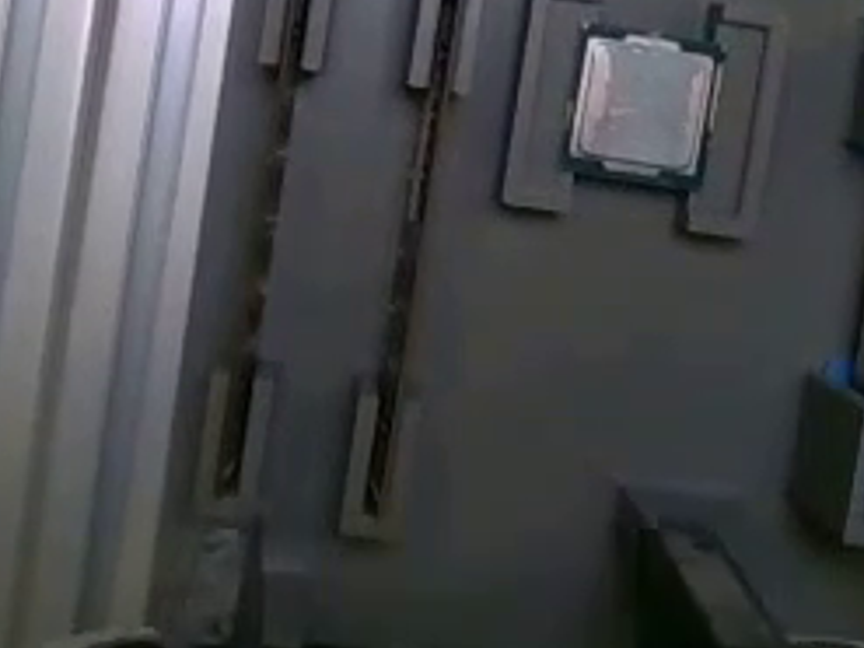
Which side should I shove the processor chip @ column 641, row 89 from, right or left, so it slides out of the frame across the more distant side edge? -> right
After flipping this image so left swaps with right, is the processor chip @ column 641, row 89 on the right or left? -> left
